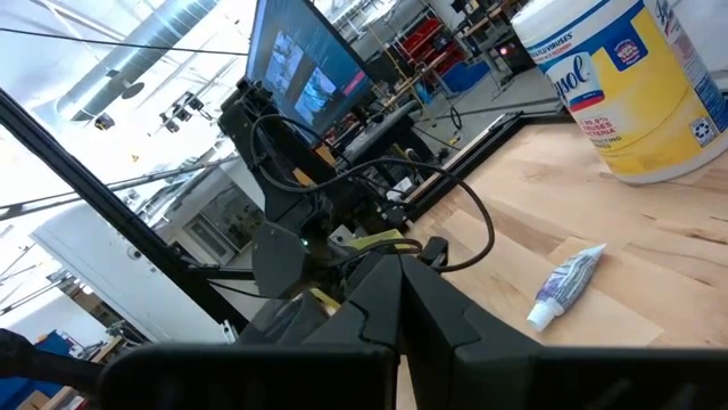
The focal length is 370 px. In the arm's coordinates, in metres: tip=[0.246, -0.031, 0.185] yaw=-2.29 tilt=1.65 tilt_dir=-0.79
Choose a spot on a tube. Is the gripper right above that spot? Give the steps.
Tube: pixel (564, 285)
Spot straight below the gripper: below the image
Offset right in the image ≈ 0.060 m
Offset up in the image ≈ 0.194 m
Image right, in the arm's axes = (cos(yaw), sin(yaw)) = (cos(-2.29), sin(-2.29)) = (-0.659, -0.752)
Image up, in the arm's axes = (-sin(yaw), cos(yaw)) = (0.752, -0.659)
Move = offset right × image right + offset up × image up = 0.060 × (-0.659, -0.752) + 0.194 × (0.752, -0.659) = (0.106, -0.173) m
Target = tip + move = (0.246, -0.031) + (0.106, -0.173) = (0.352, -0.204) m
Length of the move = √(0.106² + (-0.173)²) = 0.203 m
Lined up (within 0.02 m)? 0.203 ≥ 0.02, so no
